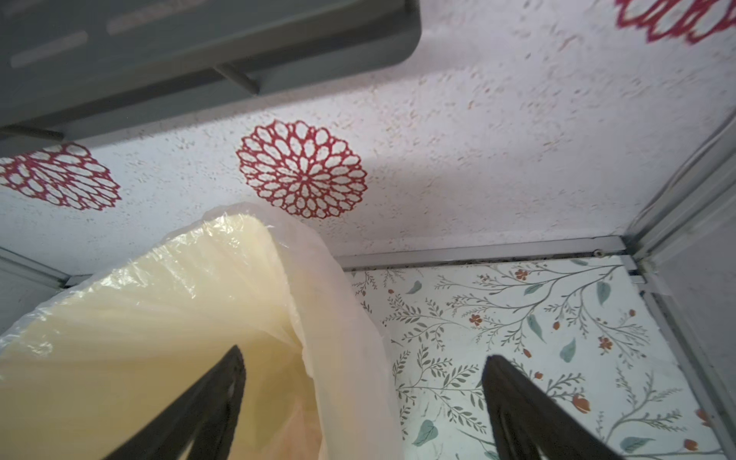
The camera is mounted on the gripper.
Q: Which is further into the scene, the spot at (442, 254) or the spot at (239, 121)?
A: Probably the spot at (442, 254).
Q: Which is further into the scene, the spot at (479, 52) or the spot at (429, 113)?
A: Probably the spot at (429, 113).
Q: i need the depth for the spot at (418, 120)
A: It's about 27.2 centimetres away.
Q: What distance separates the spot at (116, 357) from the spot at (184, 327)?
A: It's about 5.3 centimetres.
